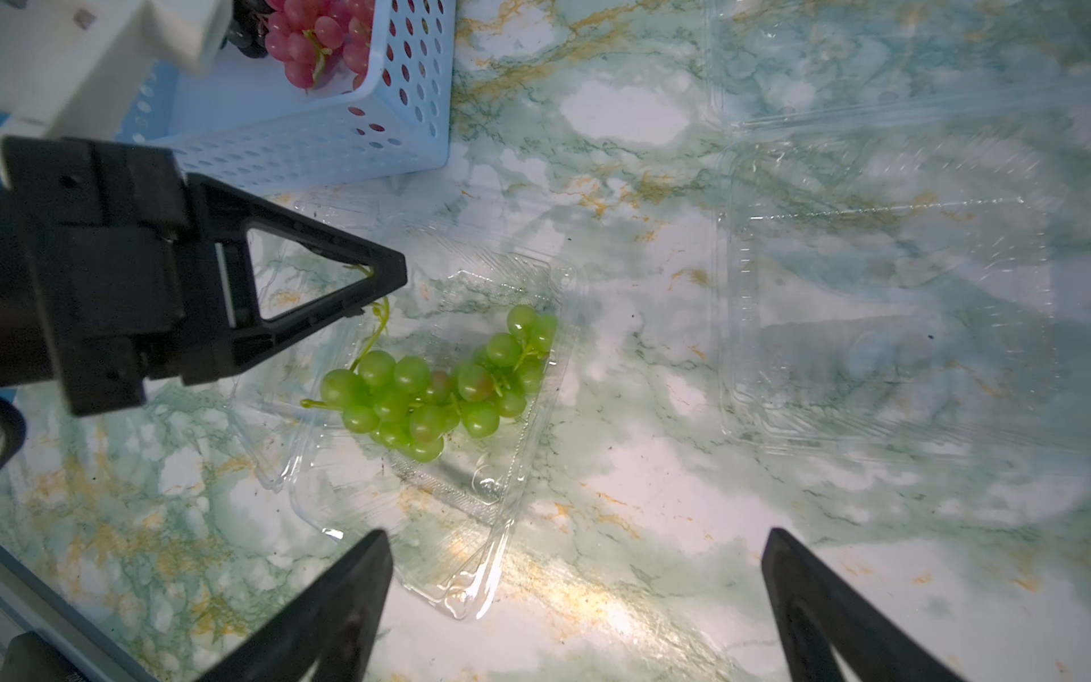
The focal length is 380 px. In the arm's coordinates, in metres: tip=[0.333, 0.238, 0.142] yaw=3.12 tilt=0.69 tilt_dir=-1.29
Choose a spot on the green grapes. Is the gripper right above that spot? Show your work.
Green grapes: pixel (413, 396)
Going straight down, the gripper lands at: (622, 473)
Offset right in the image ≈ -0.105 m
Offset up in the image ≈ 0.039 m
Image right, in the arm's axes = (cos(yaw), sin(yaw)) = (cos(3.12), sin(3.12)) = (-1.000, 0.022)
Image up, in the arm's axes = (-sin(yaw), cos(yaw)) = (-0.022, -1.000)
Move = offset right × image right + offset up × image up = -0.105 × (-1.000, 0.022) + 0.039 × (-0.022, -1.000) = (0.104, -0.041) m
New position = tip + move = (0.333, 0.238) + (0.104, -0.041) = (0.437, 0.197) m
Length of the move = √(0.104² + (-0.041)²) = 0.112 m
Lined up (within 0.02 m)? 0.112 ≥ 0.02, so no
